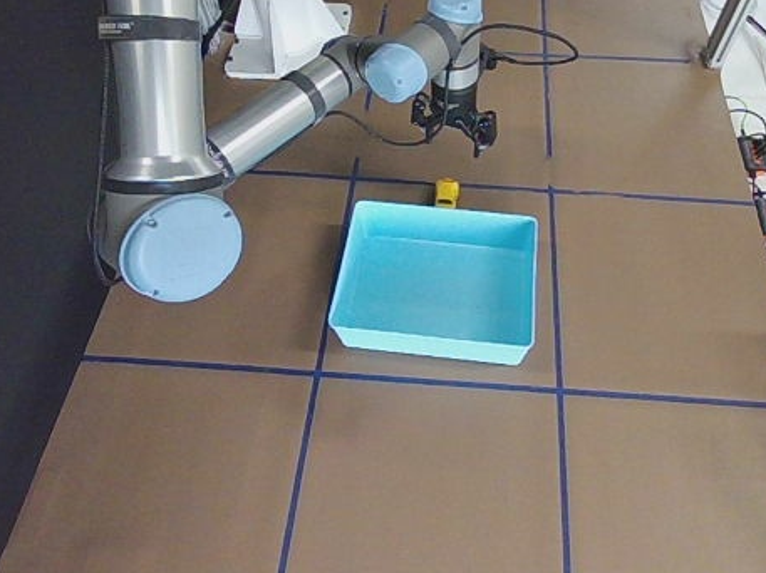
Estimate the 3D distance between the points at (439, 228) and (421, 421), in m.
0.34
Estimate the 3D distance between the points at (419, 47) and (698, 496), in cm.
76.7
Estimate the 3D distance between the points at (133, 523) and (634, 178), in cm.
105.1
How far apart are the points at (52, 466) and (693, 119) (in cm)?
134.7
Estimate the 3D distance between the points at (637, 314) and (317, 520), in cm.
61.8
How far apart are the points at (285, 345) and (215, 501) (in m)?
0.25
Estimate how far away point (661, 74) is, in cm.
143.0
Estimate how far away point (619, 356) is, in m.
1.04
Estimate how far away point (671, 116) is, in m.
1.35
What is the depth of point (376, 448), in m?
0.96
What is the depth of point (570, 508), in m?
0.91
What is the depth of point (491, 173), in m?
1.27
